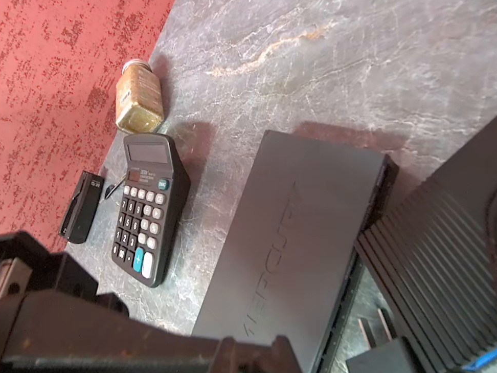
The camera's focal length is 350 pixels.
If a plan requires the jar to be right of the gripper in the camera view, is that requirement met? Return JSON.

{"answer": "no"}

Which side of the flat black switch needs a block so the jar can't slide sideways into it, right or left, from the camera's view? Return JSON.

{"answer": "left"}

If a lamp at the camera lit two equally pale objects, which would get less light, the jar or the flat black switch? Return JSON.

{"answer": "the jar"}

